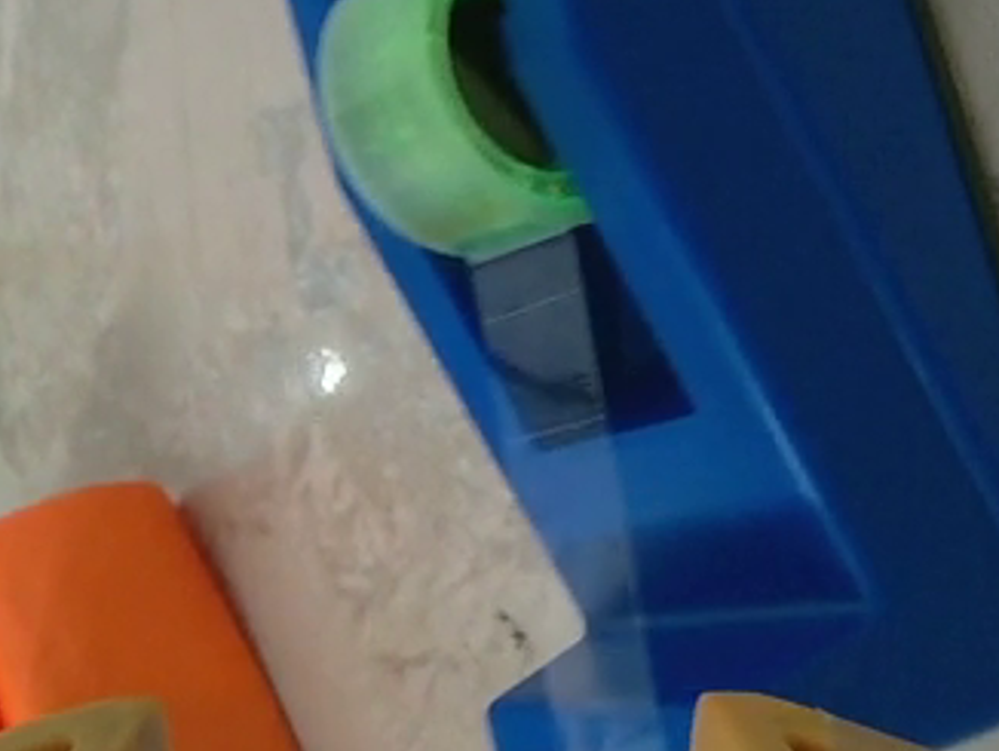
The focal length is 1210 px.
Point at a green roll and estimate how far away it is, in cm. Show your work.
Location: (436, 136)
Edges: (330, 136), (508, 71)
Size in the image = sqrt((508 - 330)**2 + (136 - 71)**2) = 189 px
Actual size ~ 2.2 cm
Depth = focal length * actual size / size in the image = 1210 * 2.2 / 189 = 14.1 cm
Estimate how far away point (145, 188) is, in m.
0.372
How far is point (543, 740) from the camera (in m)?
0.147
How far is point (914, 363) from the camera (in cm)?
14.5
